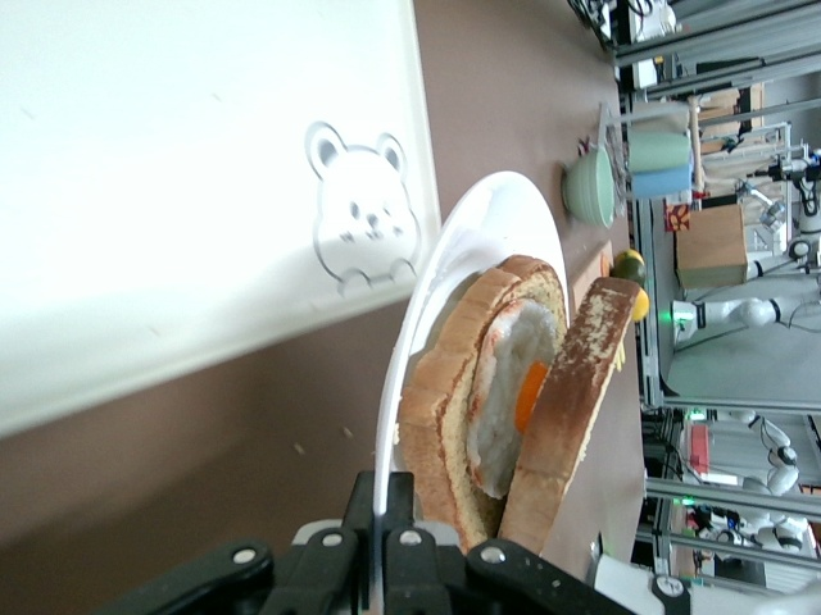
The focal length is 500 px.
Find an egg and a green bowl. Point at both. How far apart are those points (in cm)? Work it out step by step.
Egg: pixel (520, 346), depth: about 20.5 cm
Green bowl: pixel (588, 188), depth: about 70.0 cm
Gap across the image: about 27.7 cm
Depth gap = 70.0 - 20.5 = 49.5 cm
Straight-line distance = sqrt(gap across the image^2 + depth gap^2) = sqrt(27.7^2 + 49.5^2) = 56.7 cm
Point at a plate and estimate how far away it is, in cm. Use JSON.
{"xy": [503, 218], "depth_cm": 23.2}
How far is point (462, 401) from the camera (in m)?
0.181
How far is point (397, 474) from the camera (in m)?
0.157
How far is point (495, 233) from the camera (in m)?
0.234
